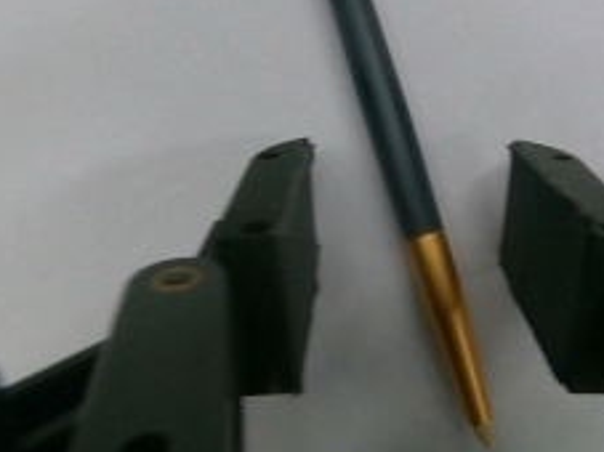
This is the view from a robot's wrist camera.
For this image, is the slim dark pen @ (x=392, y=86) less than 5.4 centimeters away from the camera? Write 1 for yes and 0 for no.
0
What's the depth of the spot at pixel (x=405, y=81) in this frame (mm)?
106 millimeters
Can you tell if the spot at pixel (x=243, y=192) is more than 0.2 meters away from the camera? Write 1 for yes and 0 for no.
0
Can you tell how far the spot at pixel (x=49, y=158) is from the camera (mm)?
110 millimeters
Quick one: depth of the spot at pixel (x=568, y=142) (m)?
0.103 meters
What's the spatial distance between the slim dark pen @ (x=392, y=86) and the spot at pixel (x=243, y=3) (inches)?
1.2 inches
